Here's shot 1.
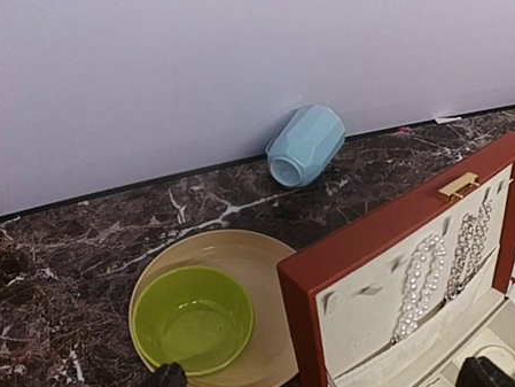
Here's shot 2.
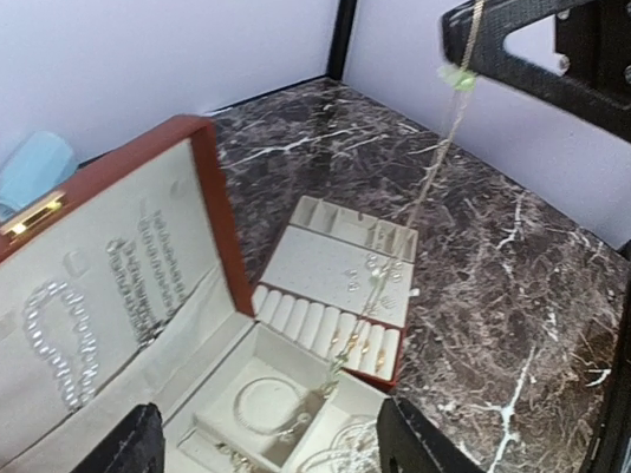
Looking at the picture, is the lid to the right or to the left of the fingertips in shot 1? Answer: Right
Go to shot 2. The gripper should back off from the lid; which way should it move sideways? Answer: Right
